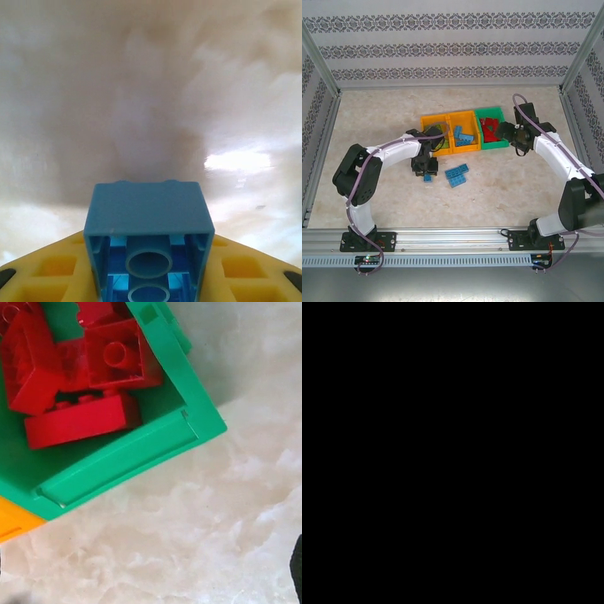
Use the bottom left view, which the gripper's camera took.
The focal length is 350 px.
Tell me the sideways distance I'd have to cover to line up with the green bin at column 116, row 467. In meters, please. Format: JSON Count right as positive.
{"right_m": -0.014}

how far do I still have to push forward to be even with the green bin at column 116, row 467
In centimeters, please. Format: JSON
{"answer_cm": 9.1}

